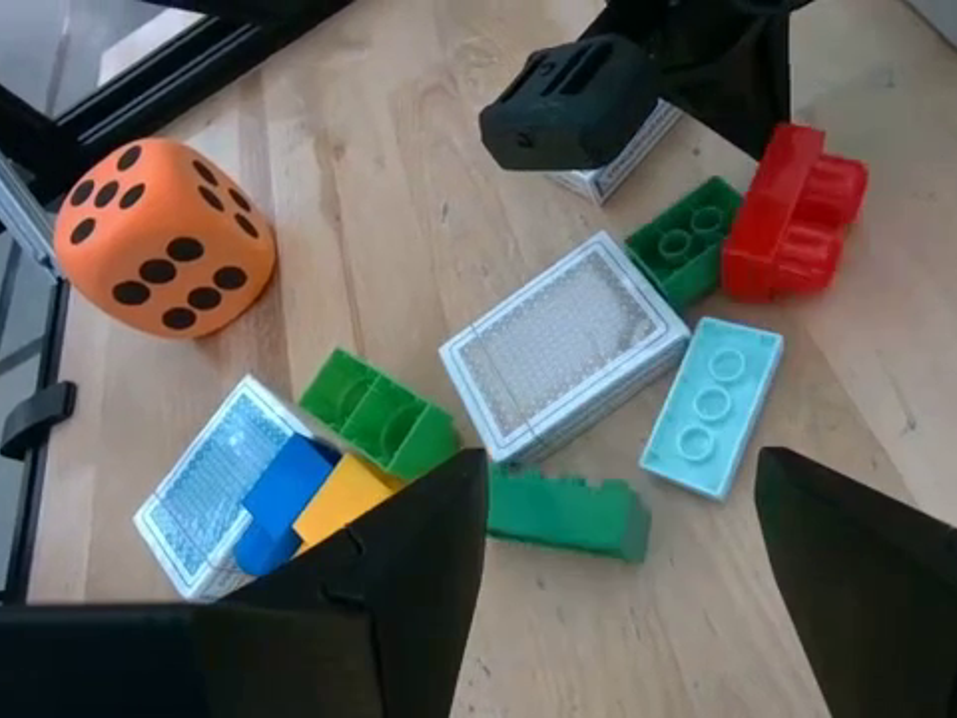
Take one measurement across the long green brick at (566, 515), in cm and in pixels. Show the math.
Physical size ≈ 2.3 cm
Opposite edges: (561, 546), (573, 477)
Size in the image = √((573 - 561)² + (546 - 477)²) = 70 px
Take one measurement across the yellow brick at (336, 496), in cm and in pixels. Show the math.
Physical size ≈ 4.2 cm
Opposite edges: (293, 525), (378, 469)
Size in the image = √((378 - 293)² + (525 - 469)²) = 102 px
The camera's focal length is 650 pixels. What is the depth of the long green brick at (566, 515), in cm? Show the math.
Depth = focal length · physical size / size in the image = 650 · 2.3 / 70 = 21.4 cm
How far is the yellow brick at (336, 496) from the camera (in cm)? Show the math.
Depth = focal length · physical size / size in the image = 650 · 4.2 / 102 = 26.8 cm
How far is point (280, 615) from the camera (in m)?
0.044
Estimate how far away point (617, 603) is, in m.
0.228
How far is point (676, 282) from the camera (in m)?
0.252
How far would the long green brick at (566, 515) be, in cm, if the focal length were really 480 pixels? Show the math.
Depth = focal length · physical size / size in the image = 480 · 2.3 / 70 = 15.8 cm
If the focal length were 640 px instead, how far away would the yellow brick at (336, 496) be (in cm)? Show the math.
Depth = focal length · physical size / size in the image = 640 · 4.2 / 102 = 26.4 cm
